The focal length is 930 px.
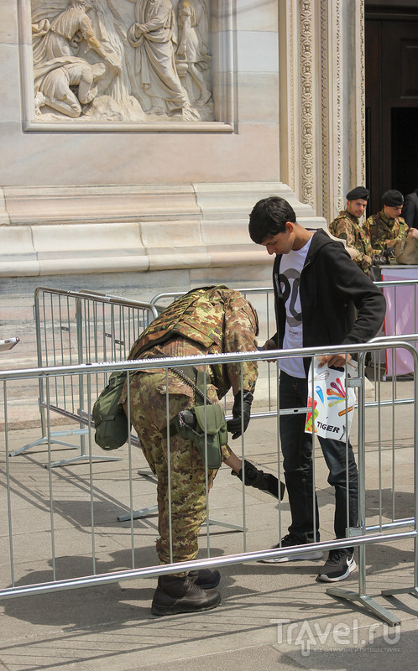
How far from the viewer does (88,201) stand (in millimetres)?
8734

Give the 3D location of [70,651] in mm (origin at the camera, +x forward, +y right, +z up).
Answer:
(3887, -580, -1328)

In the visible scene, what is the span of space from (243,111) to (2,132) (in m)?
2.46

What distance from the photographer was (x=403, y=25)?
12438 mm

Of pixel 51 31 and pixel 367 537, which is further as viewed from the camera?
pixel 51 31

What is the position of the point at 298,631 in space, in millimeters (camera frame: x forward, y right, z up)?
(4016, 388, -1288)

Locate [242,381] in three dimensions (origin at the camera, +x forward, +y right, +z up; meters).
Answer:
(4.15, 0.15, -0.21)

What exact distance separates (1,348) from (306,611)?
7.40ft

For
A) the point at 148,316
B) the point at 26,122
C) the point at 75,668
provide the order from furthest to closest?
the point at 26,122 > the point at 148,316 > the point at 75,668

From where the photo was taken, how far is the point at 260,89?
9.45 meters

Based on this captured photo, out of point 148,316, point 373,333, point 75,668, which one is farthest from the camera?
point 148,316

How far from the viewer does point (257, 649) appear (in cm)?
384

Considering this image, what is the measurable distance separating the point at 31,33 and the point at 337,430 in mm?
5776

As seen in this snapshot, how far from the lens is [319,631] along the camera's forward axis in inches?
158

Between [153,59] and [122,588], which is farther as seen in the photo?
[153,59]

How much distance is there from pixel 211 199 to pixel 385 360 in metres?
2.48

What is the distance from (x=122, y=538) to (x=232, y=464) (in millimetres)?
1023

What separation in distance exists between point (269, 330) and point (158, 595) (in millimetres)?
4912

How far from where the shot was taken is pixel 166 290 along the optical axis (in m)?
8.73

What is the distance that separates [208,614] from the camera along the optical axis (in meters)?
4.26

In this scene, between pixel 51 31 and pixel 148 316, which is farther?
pixel 51 31

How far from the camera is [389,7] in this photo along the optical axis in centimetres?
1220

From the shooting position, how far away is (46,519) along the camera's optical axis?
222 inches
